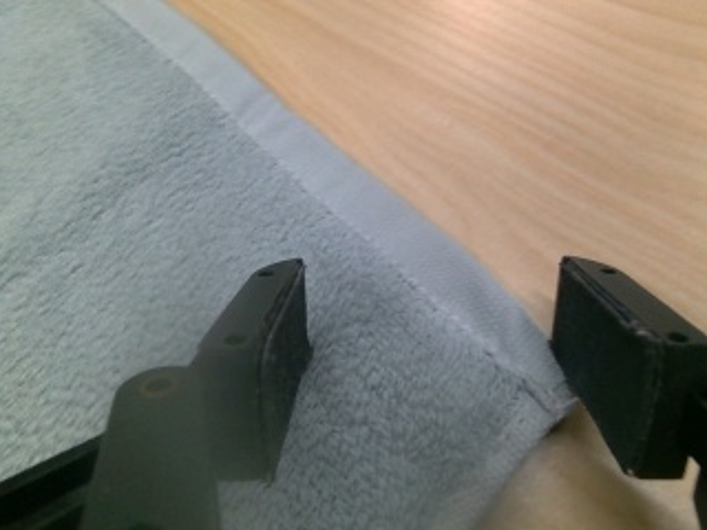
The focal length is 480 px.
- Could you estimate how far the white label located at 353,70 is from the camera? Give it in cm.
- There isn't a white label in this view.
